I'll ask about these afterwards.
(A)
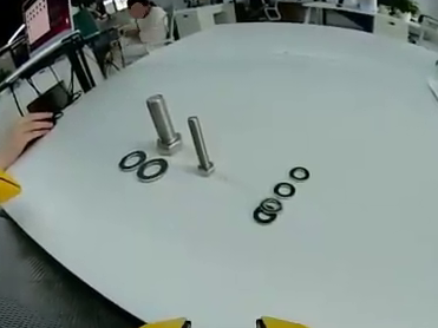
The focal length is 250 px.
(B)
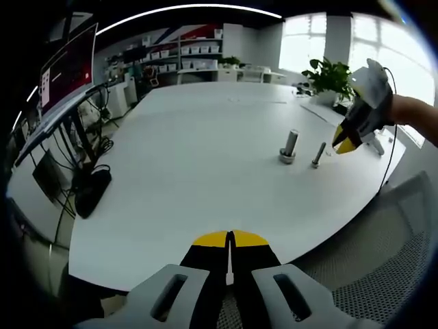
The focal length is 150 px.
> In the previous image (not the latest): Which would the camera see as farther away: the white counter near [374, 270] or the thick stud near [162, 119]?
thick stud
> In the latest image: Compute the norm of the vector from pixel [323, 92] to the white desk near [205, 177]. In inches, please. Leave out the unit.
38.4
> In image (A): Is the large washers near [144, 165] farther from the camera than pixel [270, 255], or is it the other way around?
large washers near [144, 165]
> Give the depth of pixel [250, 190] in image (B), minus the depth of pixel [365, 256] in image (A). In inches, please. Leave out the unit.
3.0
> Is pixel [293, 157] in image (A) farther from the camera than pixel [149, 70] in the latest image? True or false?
false
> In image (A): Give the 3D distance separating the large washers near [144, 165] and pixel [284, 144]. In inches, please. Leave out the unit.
6.3
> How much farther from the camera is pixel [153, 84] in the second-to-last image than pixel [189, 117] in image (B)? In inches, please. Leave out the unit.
2.8
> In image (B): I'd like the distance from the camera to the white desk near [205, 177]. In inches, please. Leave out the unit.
9.8
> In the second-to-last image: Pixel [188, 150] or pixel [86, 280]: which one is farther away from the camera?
pixel [188, 150]
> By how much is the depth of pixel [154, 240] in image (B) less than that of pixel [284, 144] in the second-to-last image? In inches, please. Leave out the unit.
4.3
